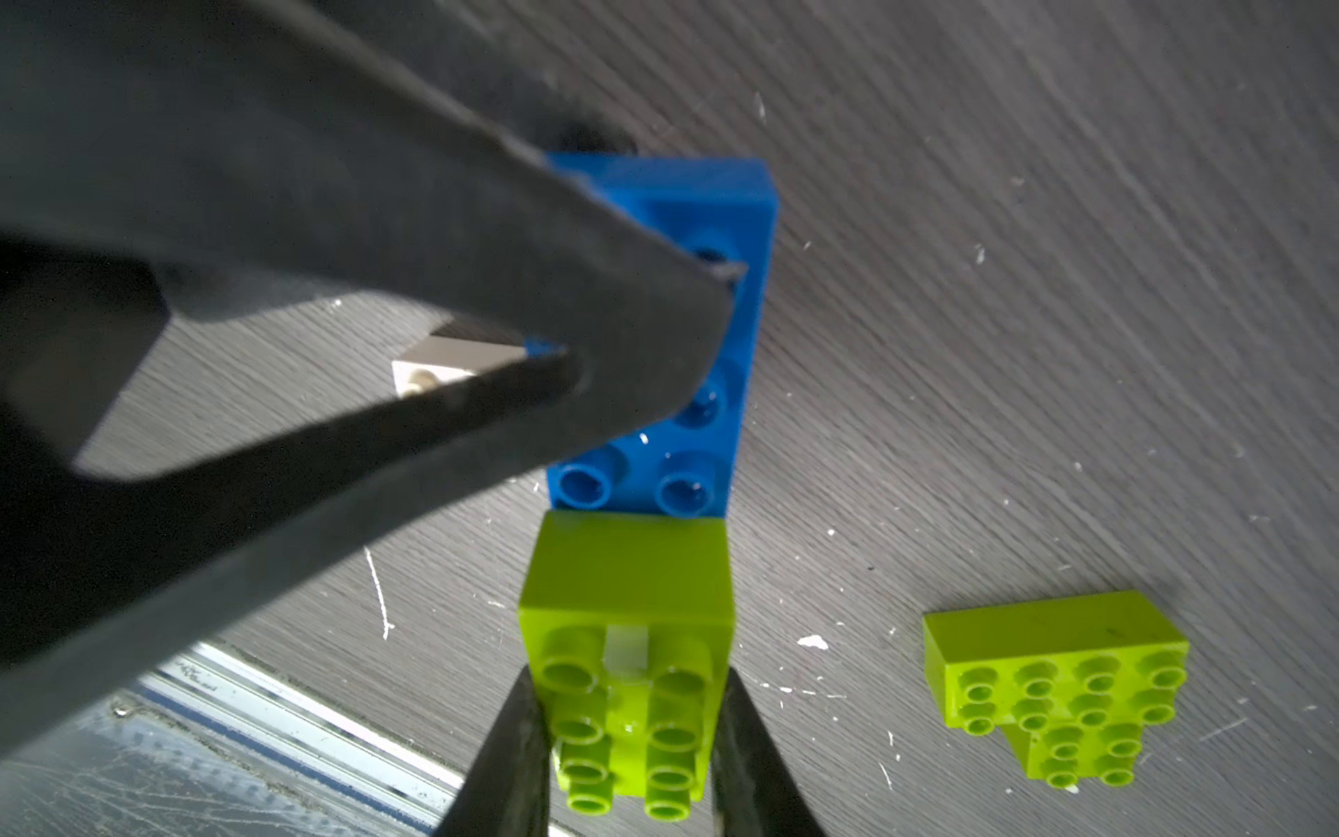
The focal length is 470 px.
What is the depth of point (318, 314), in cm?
13.4
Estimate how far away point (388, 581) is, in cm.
18.2
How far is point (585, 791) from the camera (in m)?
0.083
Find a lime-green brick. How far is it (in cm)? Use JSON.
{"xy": [1067, 672], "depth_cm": 14.1}
